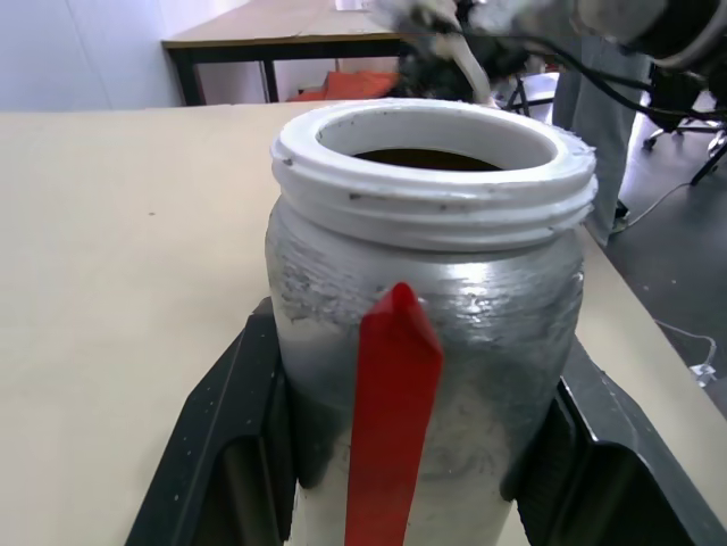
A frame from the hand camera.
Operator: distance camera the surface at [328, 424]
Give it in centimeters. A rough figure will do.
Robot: I'd say 6 centimeters.
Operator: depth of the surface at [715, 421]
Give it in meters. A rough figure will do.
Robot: It's roughly 0.23 meters from the lens.
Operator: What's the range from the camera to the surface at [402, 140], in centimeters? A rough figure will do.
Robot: 7 centimeters or so.
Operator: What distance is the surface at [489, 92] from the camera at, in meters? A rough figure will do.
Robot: Approximately 0.29 meters.
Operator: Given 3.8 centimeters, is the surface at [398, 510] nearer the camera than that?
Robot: No
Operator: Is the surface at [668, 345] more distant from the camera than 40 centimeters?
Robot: No
